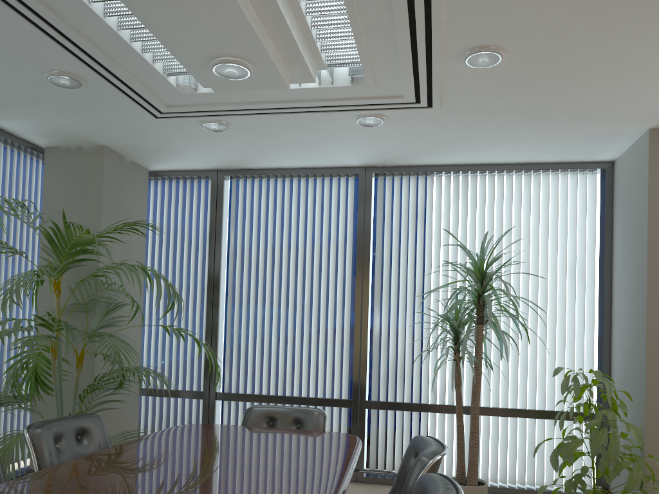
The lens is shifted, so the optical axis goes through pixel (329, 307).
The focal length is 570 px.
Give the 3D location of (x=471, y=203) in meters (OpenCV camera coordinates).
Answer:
(1.36, -0.99, 5.43)

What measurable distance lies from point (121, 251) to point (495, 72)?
3.68m

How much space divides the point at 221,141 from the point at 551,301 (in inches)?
130

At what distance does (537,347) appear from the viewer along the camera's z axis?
5.30 meters

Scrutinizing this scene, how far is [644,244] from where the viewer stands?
4294 millimetres

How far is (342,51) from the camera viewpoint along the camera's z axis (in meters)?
3.24

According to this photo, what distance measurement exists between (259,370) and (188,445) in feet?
7.74

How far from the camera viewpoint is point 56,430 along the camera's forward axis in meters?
3.40

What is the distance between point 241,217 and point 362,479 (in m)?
2.87

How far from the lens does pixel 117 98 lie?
4.01m

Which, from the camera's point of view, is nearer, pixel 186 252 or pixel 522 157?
pixel 522 157

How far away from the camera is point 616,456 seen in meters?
3.80

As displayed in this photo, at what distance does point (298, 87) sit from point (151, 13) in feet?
4.34

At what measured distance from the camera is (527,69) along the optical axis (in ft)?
11.0

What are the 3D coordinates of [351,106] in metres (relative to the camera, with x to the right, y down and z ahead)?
(0.16, -1.41, 3.98)

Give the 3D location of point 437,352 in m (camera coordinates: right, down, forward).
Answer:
(1.03, 0.43, 5.40)

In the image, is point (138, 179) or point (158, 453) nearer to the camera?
point (158, 453)

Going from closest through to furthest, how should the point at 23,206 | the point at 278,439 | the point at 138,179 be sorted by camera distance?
the point at 278,439
the point at 23,206
the point at 138,179

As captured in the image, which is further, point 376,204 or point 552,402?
point 376,204

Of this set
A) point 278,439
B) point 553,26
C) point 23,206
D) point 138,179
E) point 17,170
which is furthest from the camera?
point 138,179

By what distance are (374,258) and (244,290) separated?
1355mm

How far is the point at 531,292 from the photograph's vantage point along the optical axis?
5296mm

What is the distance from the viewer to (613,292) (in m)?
5.01
